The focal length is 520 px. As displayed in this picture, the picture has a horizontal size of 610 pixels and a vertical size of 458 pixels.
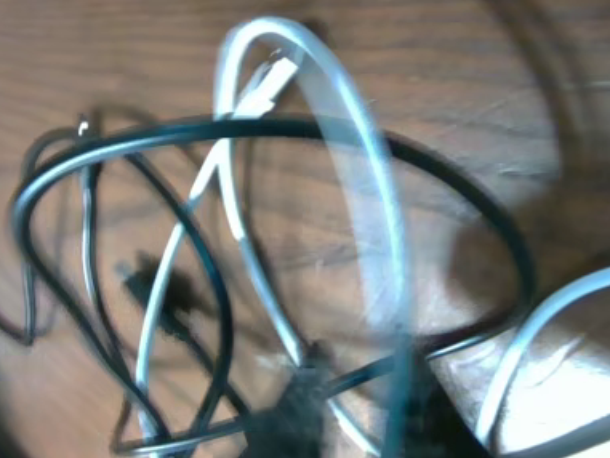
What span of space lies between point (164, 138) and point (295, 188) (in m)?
0.04

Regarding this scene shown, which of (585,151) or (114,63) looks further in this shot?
(114,63)

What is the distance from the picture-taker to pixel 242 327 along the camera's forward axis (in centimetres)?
16.2

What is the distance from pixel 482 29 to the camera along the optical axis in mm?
92

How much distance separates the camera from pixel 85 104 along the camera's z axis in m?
0.20

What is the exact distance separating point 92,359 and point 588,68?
0.23m

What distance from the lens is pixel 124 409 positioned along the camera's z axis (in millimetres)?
232

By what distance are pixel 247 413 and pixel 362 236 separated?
0.268ft

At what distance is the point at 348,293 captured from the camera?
0.13 m

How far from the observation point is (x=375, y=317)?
12.5 cm

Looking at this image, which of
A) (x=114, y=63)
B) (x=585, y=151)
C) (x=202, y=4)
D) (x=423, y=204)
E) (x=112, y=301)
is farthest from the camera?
(x=112, y=301)

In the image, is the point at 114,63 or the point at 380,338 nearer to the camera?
the point at 380,338

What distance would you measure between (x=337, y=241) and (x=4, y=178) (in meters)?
0.21

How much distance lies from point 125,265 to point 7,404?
0.685 ft

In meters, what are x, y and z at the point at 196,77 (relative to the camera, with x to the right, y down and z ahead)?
(-0.031, -0.043, 0.150)

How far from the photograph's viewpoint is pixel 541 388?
0.10 m

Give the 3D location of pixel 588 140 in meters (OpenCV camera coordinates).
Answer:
(0.048, -0.015, 0.084)

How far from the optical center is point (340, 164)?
0.12 meters

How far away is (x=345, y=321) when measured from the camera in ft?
0.43

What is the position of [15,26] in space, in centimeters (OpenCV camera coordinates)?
(-12.0, -8.4, 22.1)

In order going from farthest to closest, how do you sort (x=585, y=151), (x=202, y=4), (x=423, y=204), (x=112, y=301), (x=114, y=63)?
(x=112, y=301) > (x=114, y=63) > (x=202, y=4) > (x=423, y=204) > (x=585, y=151)

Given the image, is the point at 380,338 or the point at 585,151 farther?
the point at 380,338

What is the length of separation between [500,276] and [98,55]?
154mm
